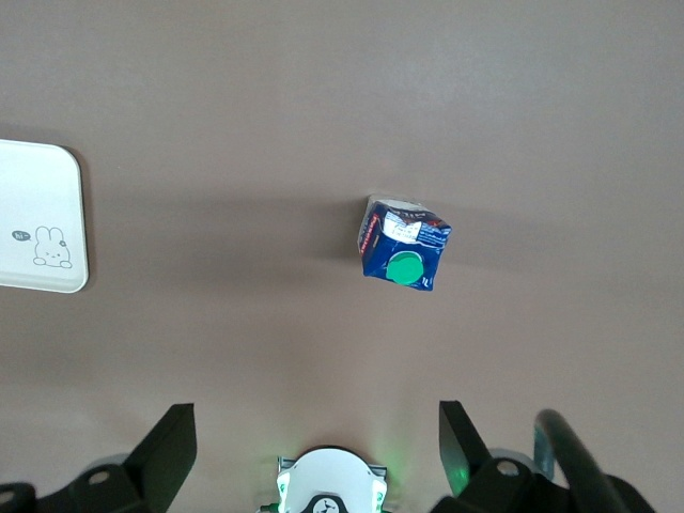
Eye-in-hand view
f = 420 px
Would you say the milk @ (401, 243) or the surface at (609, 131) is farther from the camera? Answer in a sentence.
The surface at (609, 131) is further away.
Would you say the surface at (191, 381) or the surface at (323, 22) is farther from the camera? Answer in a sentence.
The surface at (191, 381) is further away.
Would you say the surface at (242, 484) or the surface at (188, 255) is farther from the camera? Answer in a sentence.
The surface at (242, 484) is further away.
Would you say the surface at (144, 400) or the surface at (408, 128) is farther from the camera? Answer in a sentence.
The surface at (144, 400) is further away.
